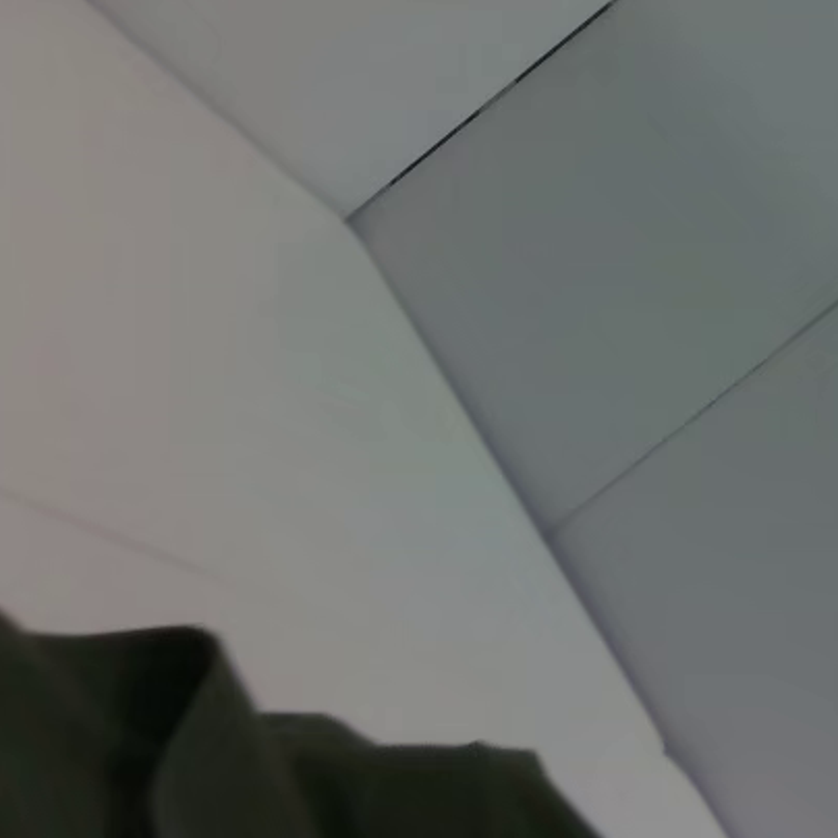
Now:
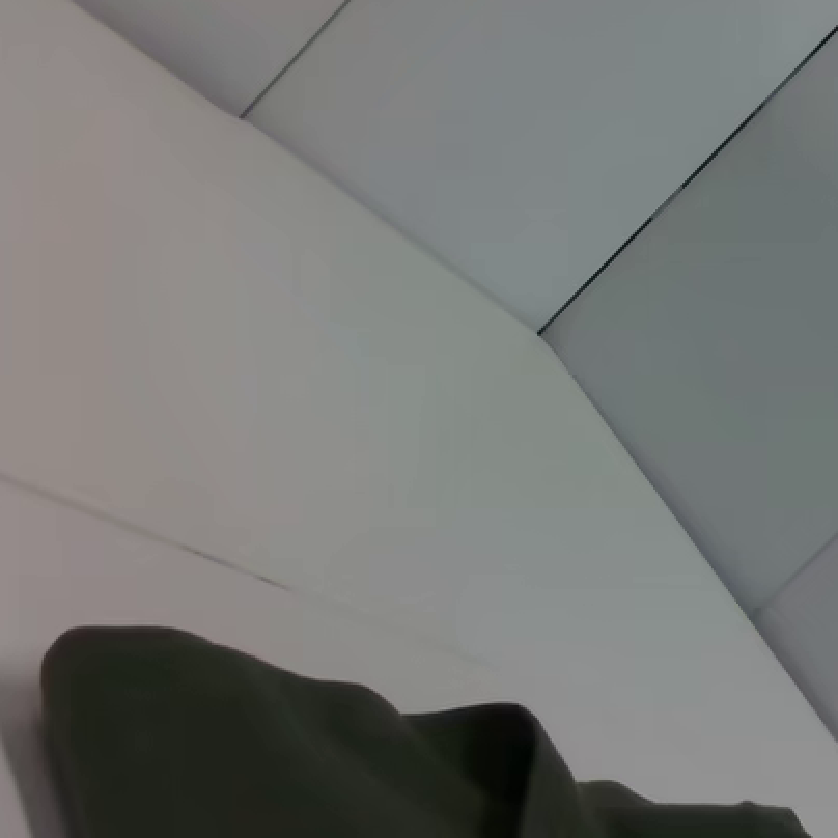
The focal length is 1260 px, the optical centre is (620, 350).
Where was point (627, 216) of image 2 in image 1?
[453, 105]
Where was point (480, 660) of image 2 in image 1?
[199, 575]
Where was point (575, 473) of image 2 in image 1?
[364, 375]
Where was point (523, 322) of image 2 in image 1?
[329, 207]
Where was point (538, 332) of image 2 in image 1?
[344, 220]
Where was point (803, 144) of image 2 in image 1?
[646, 48]
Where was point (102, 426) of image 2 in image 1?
out of view
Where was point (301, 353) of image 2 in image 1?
[30, 205]
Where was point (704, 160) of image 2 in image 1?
[540, 54]
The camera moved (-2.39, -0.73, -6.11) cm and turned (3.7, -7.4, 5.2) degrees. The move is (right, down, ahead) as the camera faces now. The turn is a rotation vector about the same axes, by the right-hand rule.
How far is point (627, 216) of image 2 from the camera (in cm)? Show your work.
Same point in image 1: (453, 105)
Lens distortion: small
Corrected for the turn = (453, 105) rotated by (-3.7, 7.4, -5.2) degrees = (600, 199)
Shift in x = 600 - 627 = -27 px
Pixels from centre = 600 - 620 = -20 px
Depth = (focal length × move right - pixels from centre × move ahead) / shift = (1260 × (-2.39) - (-20) × (-6.11)) / (-27) = (-3011.4 - 122.2) / (-27) = -3133.6 / (-27) = 116.1 cm
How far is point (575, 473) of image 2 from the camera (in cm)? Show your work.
Same point in image 1: (364, 375)
Lens distortion: small
Corrected for the turn = (364, 375) rotated by (-3.7, 7.4, -5.2) degrees = (536, 471)
Shift in x = 536 - 575 = -39 px
Pixels from centre = 536 - 620 = -84 px
Depth = (focal length × move right - pixels from centre × move ahead) / shift = (1260 × (-2.39) - (-84) × (-6.11)) / (-39) = (-3011.4 - 513.24) / (-39) = -3524.64 / (-39) = 90.4 cm
